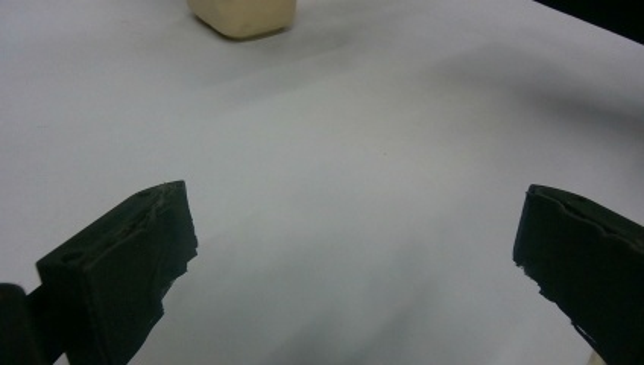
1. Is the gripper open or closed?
Wide open
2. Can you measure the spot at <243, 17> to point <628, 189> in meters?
0.321
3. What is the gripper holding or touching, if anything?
It isn't holding anything, and it doesn't appear to be touching anything.
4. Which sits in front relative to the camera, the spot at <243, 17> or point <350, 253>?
point <350, 253>
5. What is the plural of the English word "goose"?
The plural of "goose" is "geese".
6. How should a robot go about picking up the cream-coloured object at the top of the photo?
Line up with it, then grip its sides gently
